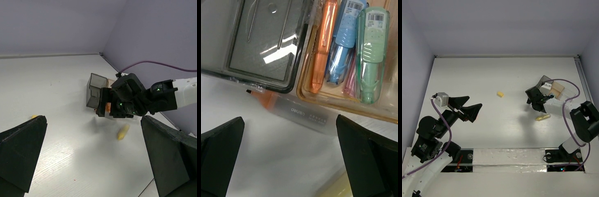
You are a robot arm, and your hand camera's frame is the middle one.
[request] How far do you reckon pixel [233, 122] is from pixel [251, 121]? Answer in centimetres.
[reply] 5 cm
[request] Looking at this photo, what's the depth of the tan-tinted bin at [385, 117]? Answer in centimetres.
[reply] 11 cm
[request] Would you say pixel [233, 122] is behind pixel [210, 157], depth-wise, from the camera's view?
[reply] Yes
[request] What's the camera's distance to pixel [241, 62]? Answer in centimetres.
[reply] 17 cm
